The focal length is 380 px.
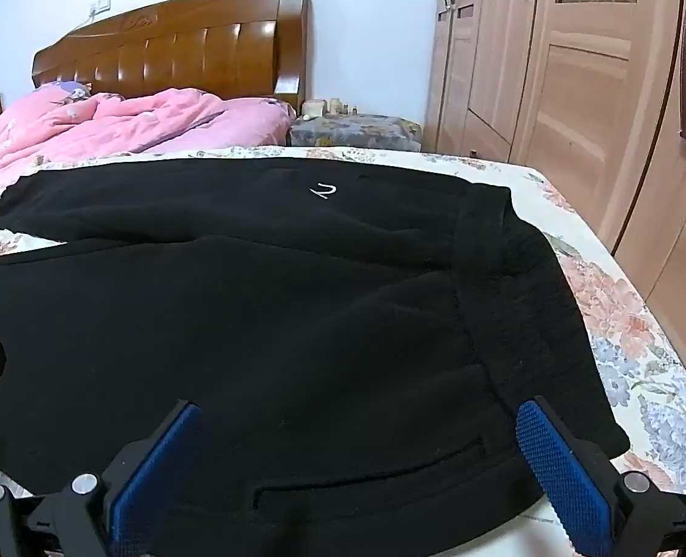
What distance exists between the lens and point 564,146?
46.3 centimetres

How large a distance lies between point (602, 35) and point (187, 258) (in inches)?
21.21

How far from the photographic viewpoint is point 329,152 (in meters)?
0.540

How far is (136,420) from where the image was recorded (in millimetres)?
180

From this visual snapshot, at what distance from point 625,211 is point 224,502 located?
44.3cm

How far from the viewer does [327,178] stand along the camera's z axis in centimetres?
43.4

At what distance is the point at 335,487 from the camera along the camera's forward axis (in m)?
0.153

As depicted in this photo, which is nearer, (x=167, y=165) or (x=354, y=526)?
(x=354, y=526)

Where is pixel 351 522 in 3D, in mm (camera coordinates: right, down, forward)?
(2, 106, 139)

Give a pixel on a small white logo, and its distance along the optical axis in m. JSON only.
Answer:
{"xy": [323, 193], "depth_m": 0.403}

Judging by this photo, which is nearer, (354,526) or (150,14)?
(354,526)

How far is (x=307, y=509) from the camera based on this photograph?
0.475 ft

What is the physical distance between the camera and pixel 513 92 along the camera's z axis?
2.090ft

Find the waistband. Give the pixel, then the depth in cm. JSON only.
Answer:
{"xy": [512, 285], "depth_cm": 25.9}

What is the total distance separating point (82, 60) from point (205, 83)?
88.5 centimetres

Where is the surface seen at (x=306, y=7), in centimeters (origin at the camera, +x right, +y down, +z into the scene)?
(-18.7, -126.9, 142.5)

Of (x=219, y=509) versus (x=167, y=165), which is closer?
(x=219, y=509)

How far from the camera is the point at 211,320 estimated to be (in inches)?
9.36

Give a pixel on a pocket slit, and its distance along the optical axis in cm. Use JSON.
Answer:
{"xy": [372, 473], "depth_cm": 15.6}

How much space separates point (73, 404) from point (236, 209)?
222mm
